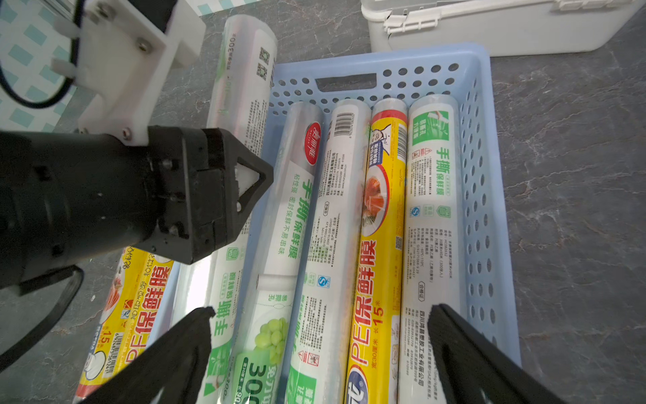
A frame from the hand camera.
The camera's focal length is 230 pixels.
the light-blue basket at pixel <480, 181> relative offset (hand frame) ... 12 cm right, 2 cm up and 10 cm forward.
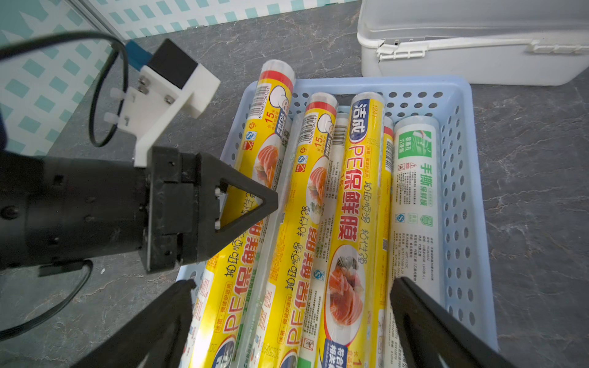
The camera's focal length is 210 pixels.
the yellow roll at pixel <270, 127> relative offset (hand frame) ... 2 cm left, 4 cm up and 15 cm forward.
